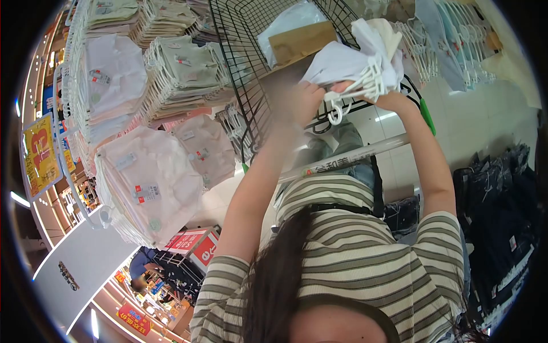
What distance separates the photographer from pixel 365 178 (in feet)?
1.273

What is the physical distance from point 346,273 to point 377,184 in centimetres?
26.2

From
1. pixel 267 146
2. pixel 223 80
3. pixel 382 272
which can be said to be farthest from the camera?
pixel 223 80

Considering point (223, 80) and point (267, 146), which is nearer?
point (267, 146)

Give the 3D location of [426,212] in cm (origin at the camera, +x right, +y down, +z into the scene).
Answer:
(31.8, 10.0, 27.4)

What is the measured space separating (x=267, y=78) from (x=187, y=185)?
0.700 metres

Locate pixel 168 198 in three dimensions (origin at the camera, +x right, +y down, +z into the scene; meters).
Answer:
(-0.305, 0.087, 0.402)

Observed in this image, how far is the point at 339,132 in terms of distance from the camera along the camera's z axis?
1082 millimetres

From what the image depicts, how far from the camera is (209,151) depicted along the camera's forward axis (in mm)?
740

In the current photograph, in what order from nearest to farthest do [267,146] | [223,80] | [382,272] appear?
[382,272]
[267,146]
[223,80]

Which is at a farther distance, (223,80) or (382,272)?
(223,80)

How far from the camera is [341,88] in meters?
0.286

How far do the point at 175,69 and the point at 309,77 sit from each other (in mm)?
492

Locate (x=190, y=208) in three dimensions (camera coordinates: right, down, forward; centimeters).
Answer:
(-25.4, 11.8, 44.0)

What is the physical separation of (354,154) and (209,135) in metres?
0.637

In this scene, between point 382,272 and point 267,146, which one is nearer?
point 382,272

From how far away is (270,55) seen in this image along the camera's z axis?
76.7cm

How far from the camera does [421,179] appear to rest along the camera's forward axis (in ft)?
0.921

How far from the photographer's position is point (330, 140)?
128.3 centimetres

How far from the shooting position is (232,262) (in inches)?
9.64

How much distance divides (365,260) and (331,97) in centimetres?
29.8

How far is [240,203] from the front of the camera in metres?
0.339

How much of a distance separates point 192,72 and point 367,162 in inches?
27.86
